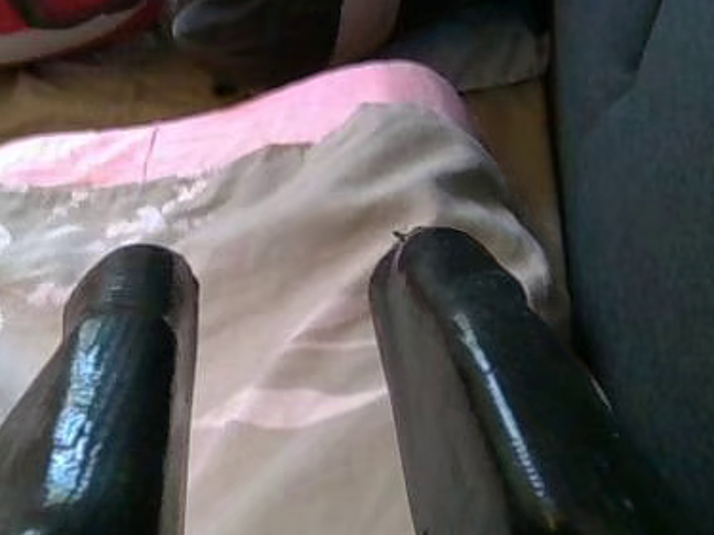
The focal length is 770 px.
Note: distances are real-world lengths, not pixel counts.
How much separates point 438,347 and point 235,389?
220 millimetres

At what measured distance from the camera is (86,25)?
2.172ft

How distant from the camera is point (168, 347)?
0.072m

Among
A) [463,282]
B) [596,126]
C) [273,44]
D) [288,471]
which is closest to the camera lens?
[463,282]

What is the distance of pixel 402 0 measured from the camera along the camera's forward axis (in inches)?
22.90

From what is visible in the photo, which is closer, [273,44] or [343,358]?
[343,358]

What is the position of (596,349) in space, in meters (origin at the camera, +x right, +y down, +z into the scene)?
(0.115, 0.040, 0.381)

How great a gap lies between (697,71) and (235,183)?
23.4 centimetres

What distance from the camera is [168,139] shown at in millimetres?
481

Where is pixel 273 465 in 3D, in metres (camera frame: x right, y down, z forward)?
(-0.027, 0.062, 0.236)

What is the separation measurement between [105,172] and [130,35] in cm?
30.6

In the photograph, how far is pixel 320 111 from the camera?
450mm

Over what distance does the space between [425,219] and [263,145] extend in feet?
0.492

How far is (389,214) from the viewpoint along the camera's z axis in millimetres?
333

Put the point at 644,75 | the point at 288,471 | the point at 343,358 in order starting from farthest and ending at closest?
1. the point at 644,75
2. the point at 343,358
3. the point at 288,471

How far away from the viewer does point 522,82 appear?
0.662 m

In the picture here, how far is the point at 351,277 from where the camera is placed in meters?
0.306

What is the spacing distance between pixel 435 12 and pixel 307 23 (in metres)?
0.131

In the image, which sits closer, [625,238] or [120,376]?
[120,376]

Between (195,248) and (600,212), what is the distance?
20.4cm

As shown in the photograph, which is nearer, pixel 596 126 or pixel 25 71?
pixel 596 126

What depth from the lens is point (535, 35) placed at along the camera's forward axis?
0.667 metres

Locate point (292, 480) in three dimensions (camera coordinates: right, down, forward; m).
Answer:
(-0.020, 0.064, 0.225)
